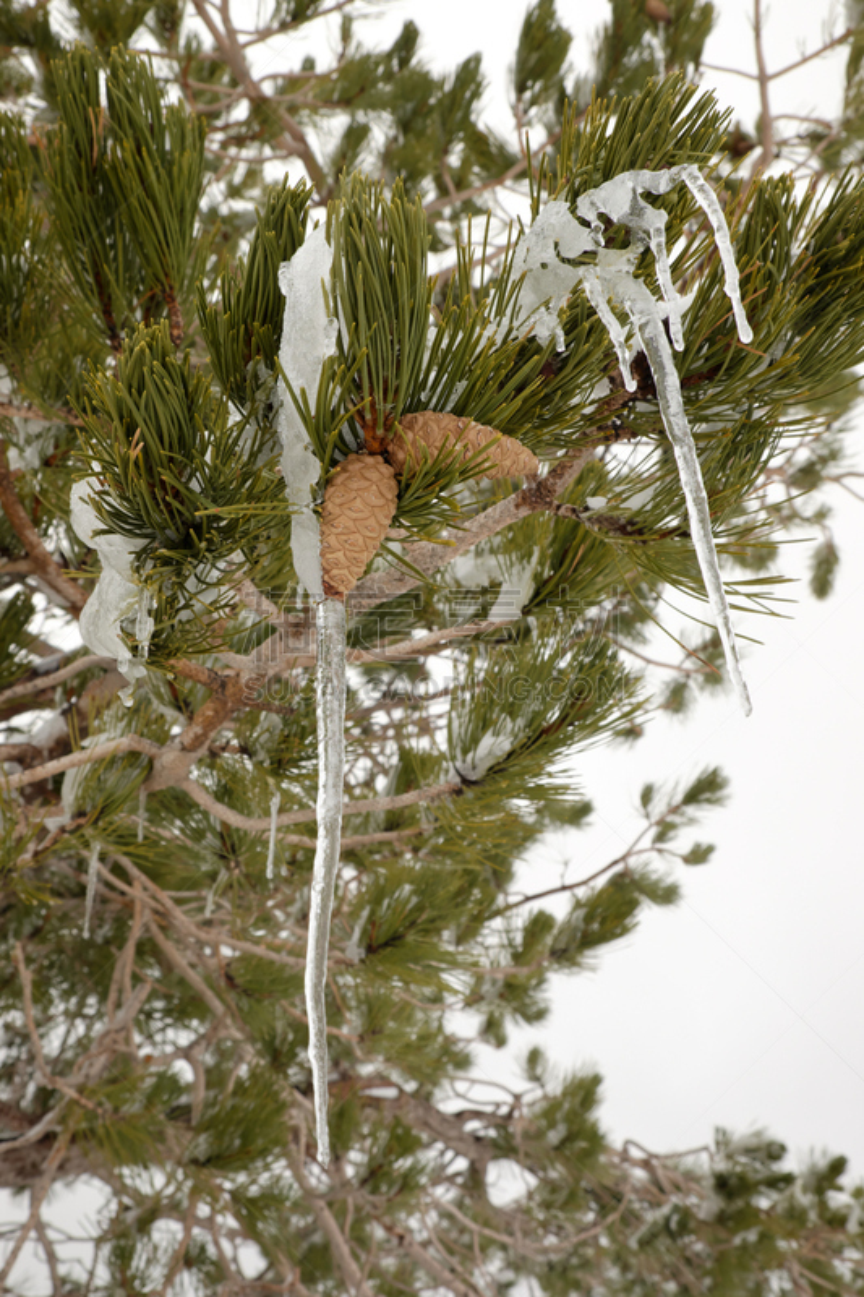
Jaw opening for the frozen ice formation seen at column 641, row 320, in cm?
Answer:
The frozen ice formation seen at column 641, row 320: about 8.9 cm.
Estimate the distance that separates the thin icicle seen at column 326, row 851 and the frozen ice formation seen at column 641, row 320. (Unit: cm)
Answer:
That's roughly 24.4 cm.
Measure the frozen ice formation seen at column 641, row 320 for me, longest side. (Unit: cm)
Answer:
21.4 cm.
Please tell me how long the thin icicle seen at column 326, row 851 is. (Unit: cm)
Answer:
Roughly 23.1 cm at its longest.
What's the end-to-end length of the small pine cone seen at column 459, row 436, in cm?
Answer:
That's around 6.1 cm.
